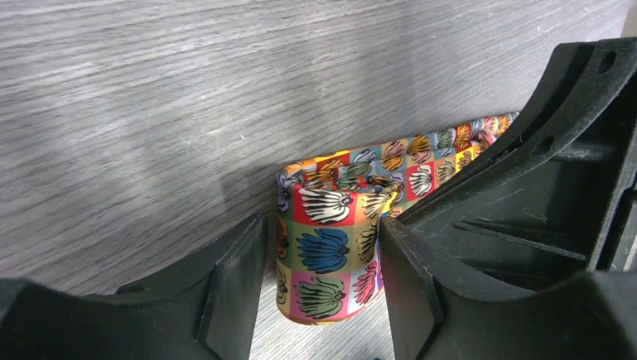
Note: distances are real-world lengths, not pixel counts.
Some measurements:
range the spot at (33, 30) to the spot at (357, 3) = 13.0 centimetres.
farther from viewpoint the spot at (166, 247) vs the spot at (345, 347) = The spot at (345, 347).
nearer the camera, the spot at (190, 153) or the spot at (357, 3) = The spot at (190, 153).
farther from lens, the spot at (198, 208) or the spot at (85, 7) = The spot at (198, 208).
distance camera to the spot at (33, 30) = 9.9 centimetres.
